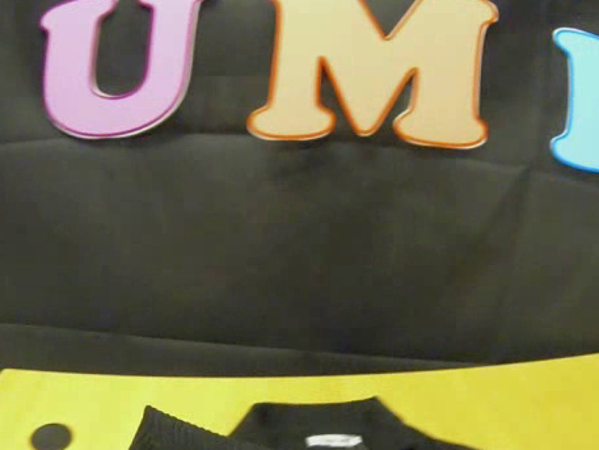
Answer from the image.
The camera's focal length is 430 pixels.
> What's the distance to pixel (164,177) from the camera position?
Looks like 58.1 cm.
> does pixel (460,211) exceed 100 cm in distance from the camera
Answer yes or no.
No
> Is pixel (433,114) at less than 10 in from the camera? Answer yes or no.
No
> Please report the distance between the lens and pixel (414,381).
Pixel (414,381) sits about 47.0 cm away.
